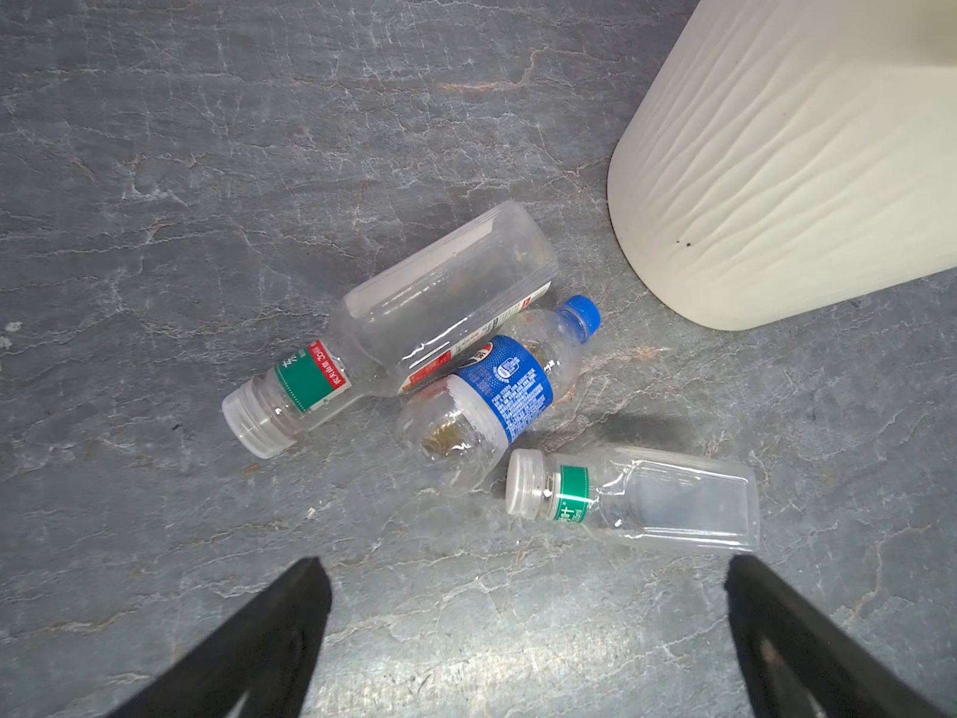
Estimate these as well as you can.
After a 180-degree roll of the camera about its lens axis, is the red-green label @ (314, 380) pictured to the right or left of the green label @ (573, 497)?
right
If the red-green label @ (314, 380) should be pushed away from the green label @ (573, 497), do the fingers go on its right or left side in the camera image?
right
If each were laid down on its own shelf, which would need the longer shelf, the red-green label @ (314, 380) or the small bottle @ (645, 497)?
the small bottle
Sweeping your gaze from the left side of the picture, which of the blue label @ (501, 372) or the small bottle @ (645, 497) would you notice later?
the small bottle
At the same distance, could all of the small bottle @ (645, 497) be captured in a frame sized to just contain the red-green label @ (314, 380)?
no
From the camera's view, can you rule out the small bottle @ (645, 497) being to the right of the blue label @ (501, 372)?
no
